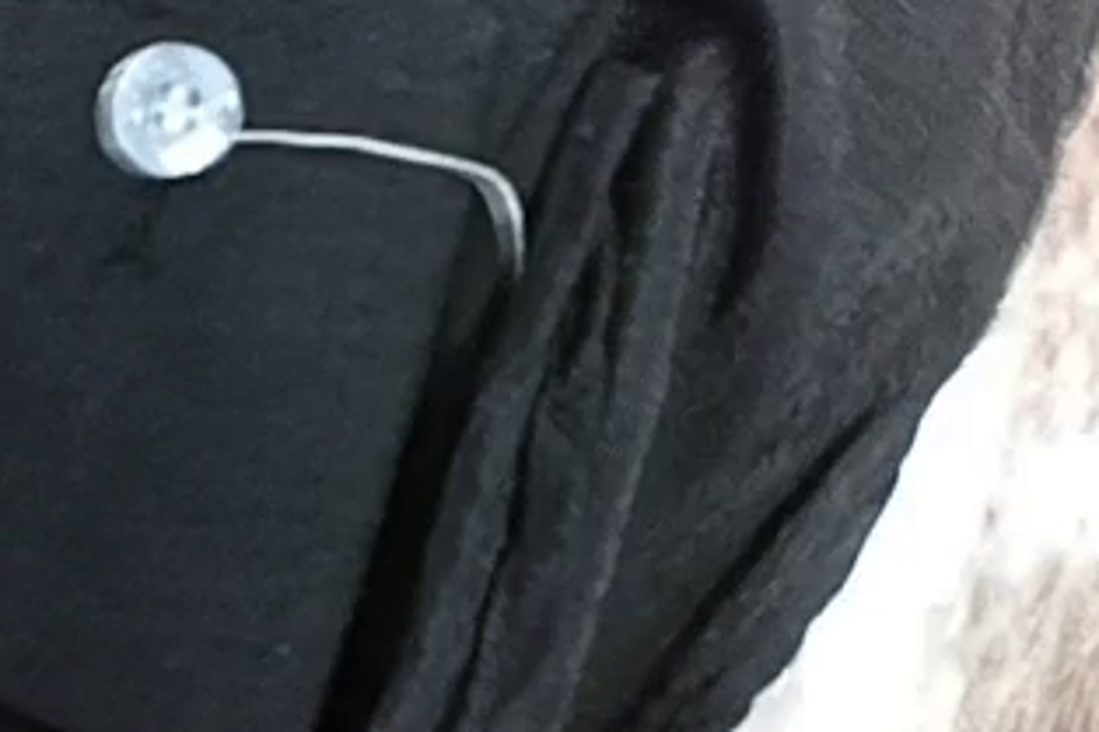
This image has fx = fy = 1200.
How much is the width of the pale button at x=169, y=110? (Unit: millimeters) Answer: 13 mm
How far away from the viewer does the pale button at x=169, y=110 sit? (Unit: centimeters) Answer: 10.2 cm
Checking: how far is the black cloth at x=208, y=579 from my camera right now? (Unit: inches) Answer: 3.8 in
